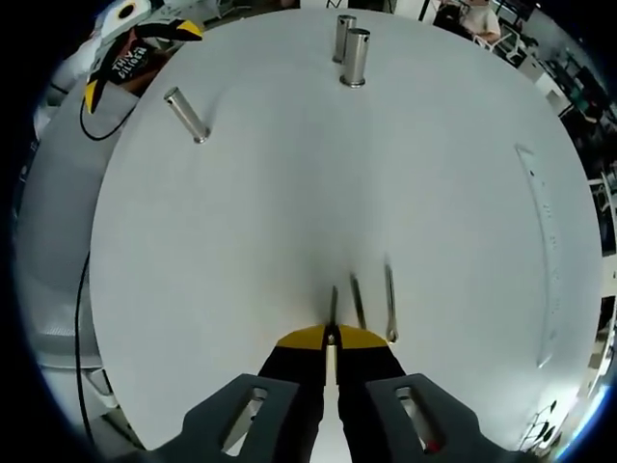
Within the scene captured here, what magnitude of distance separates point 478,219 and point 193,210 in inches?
9.28

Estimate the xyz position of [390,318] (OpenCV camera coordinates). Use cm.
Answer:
(4.7, 5.5, 12.3)

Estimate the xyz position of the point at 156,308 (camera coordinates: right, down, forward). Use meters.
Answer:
(-0.136, 0.060, 0.123)

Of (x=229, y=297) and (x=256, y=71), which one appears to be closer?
(x=229, y=297)

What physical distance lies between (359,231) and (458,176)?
0.108 meters

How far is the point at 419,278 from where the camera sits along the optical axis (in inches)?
5.07

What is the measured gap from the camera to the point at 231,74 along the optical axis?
17.7 cm

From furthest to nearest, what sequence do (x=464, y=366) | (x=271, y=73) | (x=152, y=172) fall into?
(x=271, y=73) > (x=152, y=172) > (x=464, y=366)

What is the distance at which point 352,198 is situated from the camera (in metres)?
0.140

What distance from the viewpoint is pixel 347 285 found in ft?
0.421

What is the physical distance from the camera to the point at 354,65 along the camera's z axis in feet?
0.456

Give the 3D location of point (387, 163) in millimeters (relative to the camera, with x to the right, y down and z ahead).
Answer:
(52, -56, 146)

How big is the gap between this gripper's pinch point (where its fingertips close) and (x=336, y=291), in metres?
0.027

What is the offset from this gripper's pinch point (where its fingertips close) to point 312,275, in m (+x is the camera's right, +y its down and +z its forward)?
(-0.009, -0.037, 0.004)

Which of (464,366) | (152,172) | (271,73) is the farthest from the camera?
(271,73)

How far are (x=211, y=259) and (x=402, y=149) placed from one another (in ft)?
0.563

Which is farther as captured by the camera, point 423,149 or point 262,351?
point 423,149

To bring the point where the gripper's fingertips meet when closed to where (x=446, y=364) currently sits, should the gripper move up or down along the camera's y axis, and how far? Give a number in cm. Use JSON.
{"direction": "down", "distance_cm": 3.7}

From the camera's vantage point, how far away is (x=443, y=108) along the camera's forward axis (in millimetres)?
163

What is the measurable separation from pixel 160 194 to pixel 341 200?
162mm

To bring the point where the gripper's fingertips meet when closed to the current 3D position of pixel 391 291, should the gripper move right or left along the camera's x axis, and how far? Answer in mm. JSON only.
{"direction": "right", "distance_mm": 43}

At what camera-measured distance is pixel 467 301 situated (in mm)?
124

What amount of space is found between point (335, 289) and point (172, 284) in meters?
0.126

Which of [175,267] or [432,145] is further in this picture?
[432,145]

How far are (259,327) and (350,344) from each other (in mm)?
66

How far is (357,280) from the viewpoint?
0.423 feet

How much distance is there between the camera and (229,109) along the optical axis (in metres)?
0.162
